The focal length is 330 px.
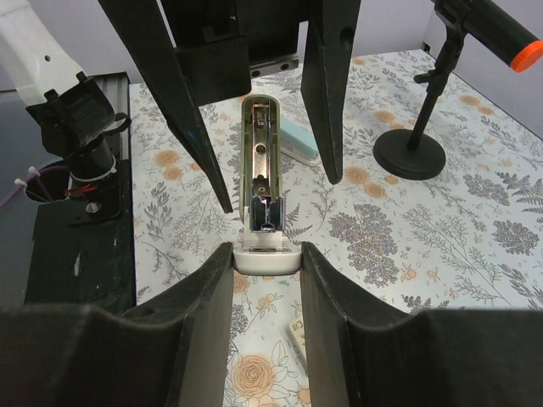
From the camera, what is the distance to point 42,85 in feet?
1.210

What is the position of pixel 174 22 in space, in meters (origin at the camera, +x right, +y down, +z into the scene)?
(-0.043, -0.082, 0.147)

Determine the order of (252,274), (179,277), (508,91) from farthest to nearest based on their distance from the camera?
(508,91), (179,277), (252,274)

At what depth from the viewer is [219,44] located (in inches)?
6.61

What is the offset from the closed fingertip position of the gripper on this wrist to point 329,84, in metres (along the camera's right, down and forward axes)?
(0.031, -0.082, 0.022)

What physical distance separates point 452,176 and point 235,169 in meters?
0.342

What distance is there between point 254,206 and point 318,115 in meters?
0.084

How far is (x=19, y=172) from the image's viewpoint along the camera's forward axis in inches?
20.14

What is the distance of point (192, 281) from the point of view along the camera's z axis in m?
0.098

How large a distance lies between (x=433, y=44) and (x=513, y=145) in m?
0.394

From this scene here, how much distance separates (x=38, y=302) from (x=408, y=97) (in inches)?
27.79

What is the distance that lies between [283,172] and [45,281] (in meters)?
0.346

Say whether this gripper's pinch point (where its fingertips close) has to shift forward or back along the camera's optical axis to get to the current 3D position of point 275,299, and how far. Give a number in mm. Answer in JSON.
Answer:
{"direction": "forward", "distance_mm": 228}

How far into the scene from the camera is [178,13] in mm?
146

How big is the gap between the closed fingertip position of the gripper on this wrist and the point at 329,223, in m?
0.317

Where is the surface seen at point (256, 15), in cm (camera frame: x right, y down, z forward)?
(-0.8, -9.6, 16.6)

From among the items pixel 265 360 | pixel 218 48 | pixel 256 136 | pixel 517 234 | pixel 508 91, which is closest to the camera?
pixel 256 136

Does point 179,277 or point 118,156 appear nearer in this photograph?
point 179,277

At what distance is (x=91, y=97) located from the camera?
0.417 metres

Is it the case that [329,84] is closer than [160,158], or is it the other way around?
[329,84]

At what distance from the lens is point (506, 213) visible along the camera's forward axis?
0.474 meters

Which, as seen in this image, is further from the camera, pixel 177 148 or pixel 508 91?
pixel 508 91

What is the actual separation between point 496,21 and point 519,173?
0.274 m

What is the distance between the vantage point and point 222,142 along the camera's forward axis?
0.566m

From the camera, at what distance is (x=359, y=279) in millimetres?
400

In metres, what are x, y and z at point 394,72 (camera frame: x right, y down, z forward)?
(0.275, -0.303, 0.744)

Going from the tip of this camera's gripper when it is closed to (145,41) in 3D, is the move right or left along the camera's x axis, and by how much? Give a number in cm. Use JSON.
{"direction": "left", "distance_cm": 5.2}
